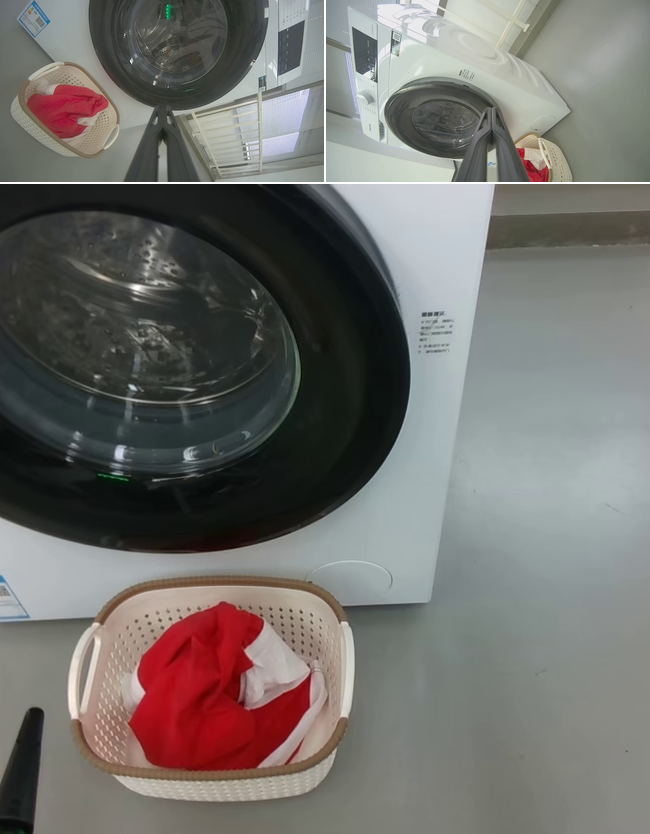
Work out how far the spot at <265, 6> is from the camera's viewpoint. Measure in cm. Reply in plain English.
The spot at <265, 6> sits about 28.1 cm away.
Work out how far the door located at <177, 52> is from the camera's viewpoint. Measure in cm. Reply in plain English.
The door located at <177, 52> sits about 43.8 cm away.
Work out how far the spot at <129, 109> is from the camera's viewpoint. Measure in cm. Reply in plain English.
The spot at <129, 109> sits about 56.8 cm away.
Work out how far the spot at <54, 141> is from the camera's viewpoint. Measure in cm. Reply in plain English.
The spot at <54, 141> sits about 31.9 cm away.
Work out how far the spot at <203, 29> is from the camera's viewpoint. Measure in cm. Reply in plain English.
The spot at <203, 29> sits about 37.9 cm away.
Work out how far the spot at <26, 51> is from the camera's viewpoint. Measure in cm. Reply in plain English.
The spot at <26, 51> sits about 40.8 cm away.
